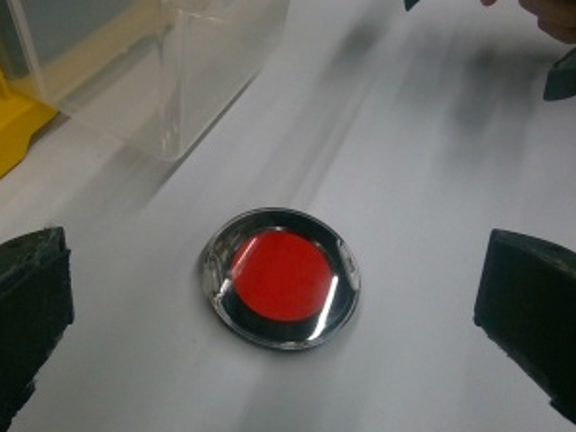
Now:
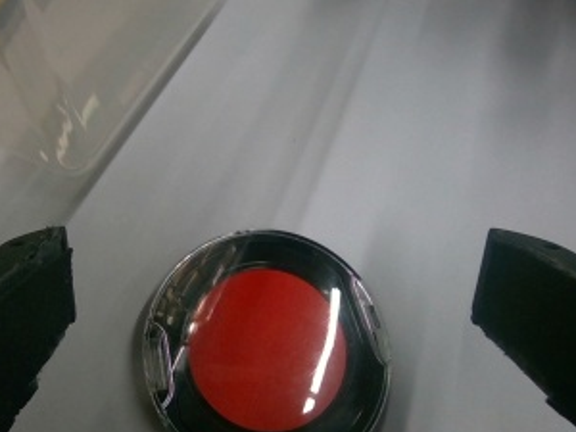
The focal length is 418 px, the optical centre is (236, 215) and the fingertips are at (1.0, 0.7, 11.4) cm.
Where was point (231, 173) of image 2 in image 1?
[261, 178]
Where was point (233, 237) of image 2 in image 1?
[262, 211]
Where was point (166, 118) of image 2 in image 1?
[220, 139]
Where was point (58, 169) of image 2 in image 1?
[160, 155]
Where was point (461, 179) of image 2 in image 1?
[419, 195]
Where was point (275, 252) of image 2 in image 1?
[289, 221]
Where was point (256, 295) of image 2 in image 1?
[276, 246]
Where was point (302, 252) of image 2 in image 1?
[307, 224]
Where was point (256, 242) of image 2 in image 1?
[277, 215]
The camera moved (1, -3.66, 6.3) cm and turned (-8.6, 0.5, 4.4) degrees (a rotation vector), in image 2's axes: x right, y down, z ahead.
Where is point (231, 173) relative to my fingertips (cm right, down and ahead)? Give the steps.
Match in image 1: (261, 178)
Lens distortion: small
Without the rotation = (261, 178) rotated by (8.6, -0.5, -4.4) degrees = (252, 112)
Disparity in y = 112 - 173 = -61 px
Pixels from centre = 112 - 215 = -103 px
Depth = (focal length · move down - pixels from centre · move ahead) / disparity = (418 · (-3.66) - (-103) · 6.3) / (-61) = (-1529.88 - (-648.9)) / (-61) = -880.98 / (-61) = 14.4 cm
Right of the camera = (x - centre x) · depth / focal length = (231 - 236) · 14.4 / 418 = -0.2 cm
Down from the camera = (y - centre y) · depth / focal length = (173 - 215) · 14.4 / 418 = -1.4 cm
Offset = (right, down, depth) - fingertips = (-0.2, -1.4, 14.4) - (1.0, 0.7, 11.4) = (-1.2, -2.1, 3.0) cm
Between the fingers? no
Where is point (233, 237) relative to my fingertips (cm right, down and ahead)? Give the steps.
Match in image 1: (262, 211)
Lens distortion: small
Without the rotation = (262, 211) rotated by (8.6, -0.5, -4.4) degrees = (256, 146)
Disparity in y = 146 - 237 = -91 px
Pixels from centre = 146 - 215 = -69 px
Depth = (focal length · move down - pixels from centre · move ahead) / disparity = (418 · (-3.66) - (-69) · 6.3) / (-91) = (-1529.88 - (-434.7)) / (-91) = -1095.18 / (-91) = 12.0 cm
Right of the camera = (x - centre x) · depth / focal length = (233 - 236) · 12.0 / 418 = -0.1 cm
Down from the camera = (y - centre y) · depth / focal length = (237 - 215) · 12.0 / 418 = 0.6 cm
Offset = (right, down, depth) - fingertips = (-0.1, 0.6, 12.0) - (1.0, 0.7, 11.4) = (-1.1, -0.1, 0.6) cm
Between the fingers? maybe
